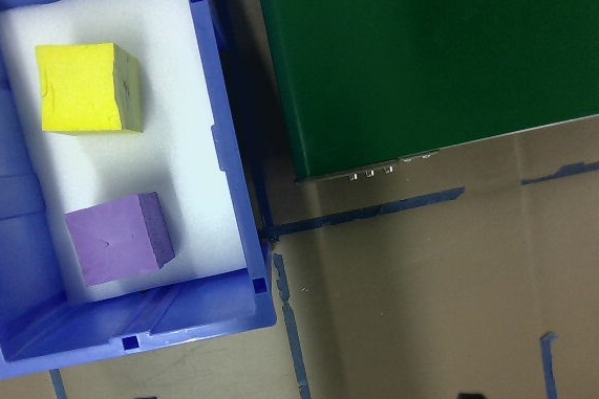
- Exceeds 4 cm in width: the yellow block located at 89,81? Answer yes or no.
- Yes
